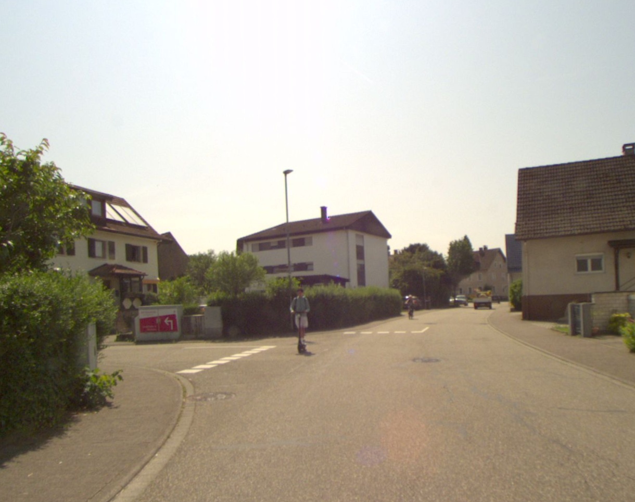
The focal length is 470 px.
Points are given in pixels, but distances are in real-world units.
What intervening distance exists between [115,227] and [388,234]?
33403 millimetres

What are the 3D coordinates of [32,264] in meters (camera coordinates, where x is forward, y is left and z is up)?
(9.02, 5.18, -0.30)

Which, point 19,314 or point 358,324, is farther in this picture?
point 358,324

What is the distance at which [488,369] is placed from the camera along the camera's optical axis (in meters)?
10.0

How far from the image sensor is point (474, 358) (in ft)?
38.9

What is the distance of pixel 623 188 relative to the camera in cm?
2501

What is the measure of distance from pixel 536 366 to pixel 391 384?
3.85 metres

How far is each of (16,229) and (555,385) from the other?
956 centimetres

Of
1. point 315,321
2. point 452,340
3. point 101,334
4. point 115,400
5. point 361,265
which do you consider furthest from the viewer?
point 361,265

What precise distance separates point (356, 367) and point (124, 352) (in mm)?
10590

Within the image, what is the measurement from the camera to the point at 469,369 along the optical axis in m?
10.3

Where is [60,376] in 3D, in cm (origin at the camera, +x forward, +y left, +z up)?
(619, 331, -164)

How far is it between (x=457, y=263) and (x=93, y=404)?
59.9 meters

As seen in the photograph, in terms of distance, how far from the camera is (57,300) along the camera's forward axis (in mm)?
6203

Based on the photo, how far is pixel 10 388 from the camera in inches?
203

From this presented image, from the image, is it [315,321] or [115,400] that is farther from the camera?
[315,321]

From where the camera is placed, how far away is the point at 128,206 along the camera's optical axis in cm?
4060

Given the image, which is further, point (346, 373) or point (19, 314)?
point (346, 373)

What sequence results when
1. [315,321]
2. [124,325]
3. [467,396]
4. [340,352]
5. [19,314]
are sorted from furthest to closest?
[124,325] → [315,321] → [340,352] → [467,396] → [19,314]

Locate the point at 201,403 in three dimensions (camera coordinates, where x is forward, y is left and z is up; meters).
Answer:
(7.74, 1.91, -2.55)

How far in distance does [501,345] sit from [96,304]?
11718 millimetres

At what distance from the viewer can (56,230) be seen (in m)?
8.60

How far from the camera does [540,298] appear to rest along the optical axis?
25.0 meters
